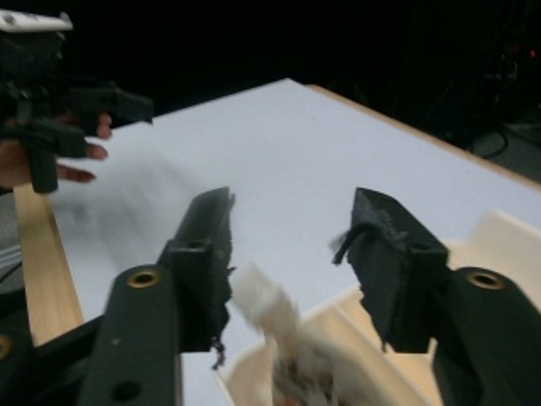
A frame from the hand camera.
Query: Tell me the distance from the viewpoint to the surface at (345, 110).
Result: around 64.7 cm
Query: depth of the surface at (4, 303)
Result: around 44.6 cm
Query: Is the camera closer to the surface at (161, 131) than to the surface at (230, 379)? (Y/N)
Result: N
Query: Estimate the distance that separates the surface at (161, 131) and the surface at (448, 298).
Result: around 60.7 cm
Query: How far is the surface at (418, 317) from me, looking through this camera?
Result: around 7.6 cm
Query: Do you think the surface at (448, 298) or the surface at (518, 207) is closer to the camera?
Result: the surface at (448, 298)
